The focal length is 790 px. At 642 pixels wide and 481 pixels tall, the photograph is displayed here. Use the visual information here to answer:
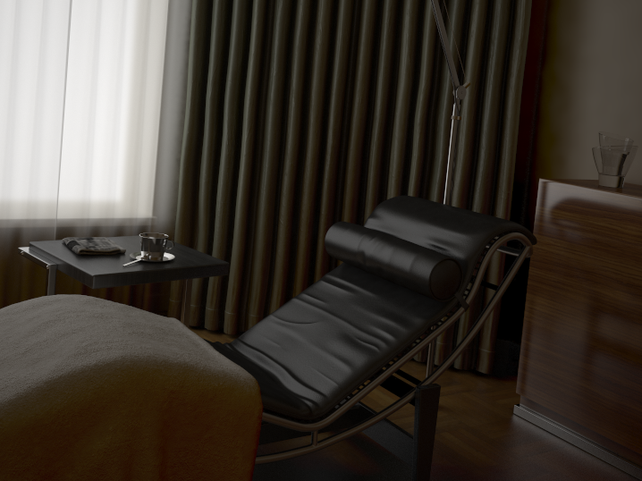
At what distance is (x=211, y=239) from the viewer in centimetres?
369

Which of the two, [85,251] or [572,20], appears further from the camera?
[572,20]

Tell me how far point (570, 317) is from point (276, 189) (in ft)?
4.67

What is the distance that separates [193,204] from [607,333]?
192cm

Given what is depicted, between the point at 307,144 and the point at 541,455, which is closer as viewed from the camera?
the point at 541,455

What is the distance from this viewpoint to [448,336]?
3437mm

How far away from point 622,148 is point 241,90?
1.67 m

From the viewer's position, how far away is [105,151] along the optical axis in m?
3.53

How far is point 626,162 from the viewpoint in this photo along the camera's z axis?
2731 mm

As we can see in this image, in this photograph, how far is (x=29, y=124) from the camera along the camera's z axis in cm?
334

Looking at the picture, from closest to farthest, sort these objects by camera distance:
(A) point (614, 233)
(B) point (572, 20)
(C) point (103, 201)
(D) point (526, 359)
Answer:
(A) point (614, 233) → (D) point (526, 359) → (B) point (572, 20) → (C) point (103, 201)

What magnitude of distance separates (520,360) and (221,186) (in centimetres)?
149

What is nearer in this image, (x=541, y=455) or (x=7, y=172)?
(x=541, y=455)

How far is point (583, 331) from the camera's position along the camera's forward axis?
2.74m

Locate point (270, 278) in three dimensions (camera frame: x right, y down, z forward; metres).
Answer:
(-0.23, 0.17, 3.64)

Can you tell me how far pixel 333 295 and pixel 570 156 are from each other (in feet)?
4.40

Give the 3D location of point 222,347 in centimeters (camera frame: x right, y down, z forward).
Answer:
(-30, 32, 248)

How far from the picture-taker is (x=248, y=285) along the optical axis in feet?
12.0

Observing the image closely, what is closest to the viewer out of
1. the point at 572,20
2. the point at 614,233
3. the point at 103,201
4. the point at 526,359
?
the point at 614,233

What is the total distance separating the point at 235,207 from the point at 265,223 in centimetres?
19

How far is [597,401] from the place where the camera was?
2708mm

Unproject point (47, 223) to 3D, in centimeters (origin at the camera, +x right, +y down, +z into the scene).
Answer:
(-117, -7, 344)

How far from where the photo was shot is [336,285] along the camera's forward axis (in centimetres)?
263
